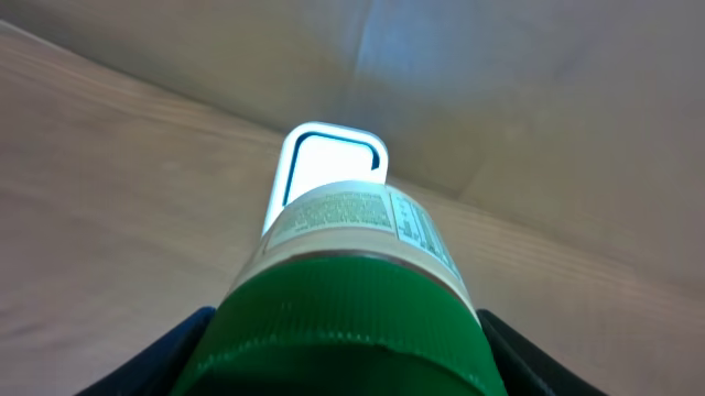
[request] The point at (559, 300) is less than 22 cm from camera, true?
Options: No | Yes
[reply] No
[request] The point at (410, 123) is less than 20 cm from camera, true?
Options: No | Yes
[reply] No
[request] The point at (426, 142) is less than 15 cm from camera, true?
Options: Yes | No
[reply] No
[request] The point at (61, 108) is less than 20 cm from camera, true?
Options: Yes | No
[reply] No
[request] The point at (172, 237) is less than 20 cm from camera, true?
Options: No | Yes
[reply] No
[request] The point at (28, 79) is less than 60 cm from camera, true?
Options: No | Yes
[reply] Yes
